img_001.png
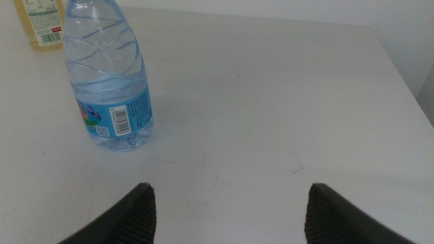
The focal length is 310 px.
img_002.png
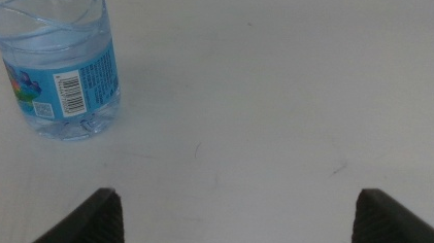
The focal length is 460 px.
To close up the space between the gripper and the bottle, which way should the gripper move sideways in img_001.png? Left
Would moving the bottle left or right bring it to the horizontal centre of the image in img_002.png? Right
